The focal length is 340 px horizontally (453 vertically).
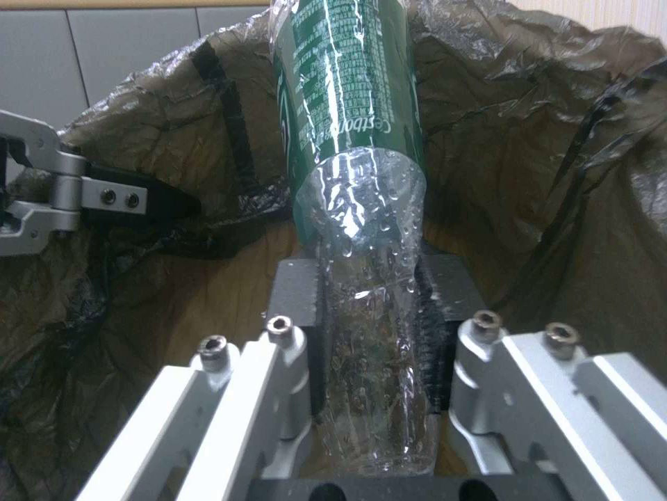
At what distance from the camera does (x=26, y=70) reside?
4.533 ft

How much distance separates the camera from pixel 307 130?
0.387 ft

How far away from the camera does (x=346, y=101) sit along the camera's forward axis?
0.112 metres

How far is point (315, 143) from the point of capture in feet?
0.377

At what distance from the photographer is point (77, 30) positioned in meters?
1.387

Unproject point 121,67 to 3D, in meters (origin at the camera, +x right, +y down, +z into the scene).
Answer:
(-0.926, -0.598, 1.446)

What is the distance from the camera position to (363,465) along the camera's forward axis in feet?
0.353

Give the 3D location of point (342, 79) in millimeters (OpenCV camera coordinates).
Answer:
(3, -44, 114)

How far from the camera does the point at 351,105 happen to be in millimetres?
112

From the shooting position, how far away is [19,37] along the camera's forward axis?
52.53 inches

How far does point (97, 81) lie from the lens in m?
1.445

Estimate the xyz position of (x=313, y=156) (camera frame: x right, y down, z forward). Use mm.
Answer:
(-8, -24, 115)
